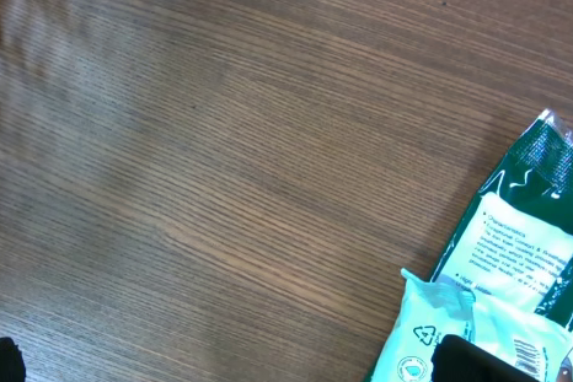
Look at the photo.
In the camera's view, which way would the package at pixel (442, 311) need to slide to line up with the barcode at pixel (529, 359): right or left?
Right
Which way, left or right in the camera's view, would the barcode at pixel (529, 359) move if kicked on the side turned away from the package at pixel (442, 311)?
Left
